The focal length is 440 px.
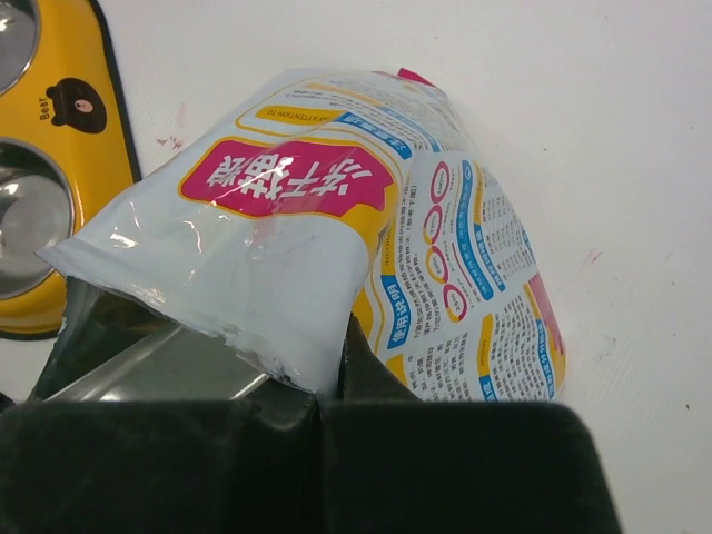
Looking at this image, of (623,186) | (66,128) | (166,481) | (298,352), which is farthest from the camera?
(623,186)

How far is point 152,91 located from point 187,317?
40.5 centimetres

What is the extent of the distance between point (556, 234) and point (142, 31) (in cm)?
44.9

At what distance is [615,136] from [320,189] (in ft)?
1.30

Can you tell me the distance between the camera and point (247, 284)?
107mm

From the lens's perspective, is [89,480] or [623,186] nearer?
[89,480]

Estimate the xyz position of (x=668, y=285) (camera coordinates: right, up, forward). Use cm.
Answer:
(28.8, -1.5, 40.2)

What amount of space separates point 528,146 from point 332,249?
1.180ft

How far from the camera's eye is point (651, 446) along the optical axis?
0.39 m

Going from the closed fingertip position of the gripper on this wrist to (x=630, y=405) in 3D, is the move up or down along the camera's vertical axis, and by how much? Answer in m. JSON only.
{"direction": "down", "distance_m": 0.105}

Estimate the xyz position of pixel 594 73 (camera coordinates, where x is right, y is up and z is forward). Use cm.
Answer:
(22.8, 18.9, 41.8)

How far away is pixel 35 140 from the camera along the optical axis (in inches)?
14.59

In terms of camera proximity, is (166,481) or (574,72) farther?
(574,72)

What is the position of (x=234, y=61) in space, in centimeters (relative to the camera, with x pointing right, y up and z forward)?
(-12.2, 20.3, 42.4)

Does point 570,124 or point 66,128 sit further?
point 570,124

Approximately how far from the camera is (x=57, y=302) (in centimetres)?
37.9

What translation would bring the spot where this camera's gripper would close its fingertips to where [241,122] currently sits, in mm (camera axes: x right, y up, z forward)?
(-36, 73, 9)

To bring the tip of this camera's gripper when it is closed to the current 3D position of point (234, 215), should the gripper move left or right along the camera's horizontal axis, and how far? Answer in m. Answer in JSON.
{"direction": "left", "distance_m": 0.029}

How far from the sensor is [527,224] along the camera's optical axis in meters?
0.41

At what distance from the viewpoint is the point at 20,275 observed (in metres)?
0.38

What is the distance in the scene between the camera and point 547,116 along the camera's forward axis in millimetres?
415

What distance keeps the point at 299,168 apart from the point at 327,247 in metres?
0.04

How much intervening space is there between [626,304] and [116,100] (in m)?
0.52

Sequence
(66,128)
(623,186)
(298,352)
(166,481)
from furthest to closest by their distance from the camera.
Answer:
(623,186) > (66,128) > (298,352) > (166,481)

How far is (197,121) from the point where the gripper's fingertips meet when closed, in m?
0.35

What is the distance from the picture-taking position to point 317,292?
0.11 m

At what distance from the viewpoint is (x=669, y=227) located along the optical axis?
406mm
